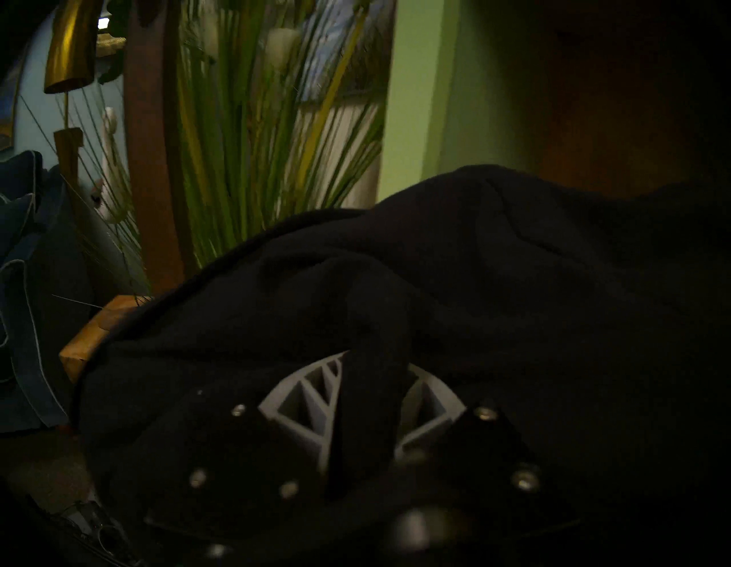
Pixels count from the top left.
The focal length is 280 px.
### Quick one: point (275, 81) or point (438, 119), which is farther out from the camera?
point (275, 81)

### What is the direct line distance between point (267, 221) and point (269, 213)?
0.018 meters

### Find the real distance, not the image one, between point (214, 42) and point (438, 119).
0.421 meters

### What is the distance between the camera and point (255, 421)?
0.074 meters

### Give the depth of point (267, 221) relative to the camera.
0.639 meters

